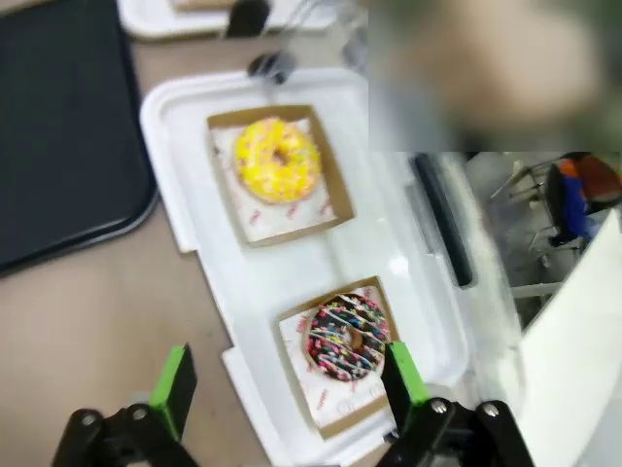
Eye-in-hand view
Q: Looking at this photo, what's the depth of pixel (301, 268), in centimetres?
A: 37.8 centimetres
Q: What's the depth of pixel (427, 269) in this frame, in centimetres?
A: 45.8 centimetres
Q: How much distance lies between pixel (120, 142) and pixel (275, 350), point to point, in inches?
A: 10.6 inches
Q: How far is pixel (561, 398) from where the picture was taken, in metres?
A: 0.646 metres
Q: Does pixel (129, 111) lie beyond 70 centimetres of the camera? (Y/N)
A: N
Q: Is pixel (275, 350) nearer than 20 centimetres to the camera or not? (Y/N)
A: N
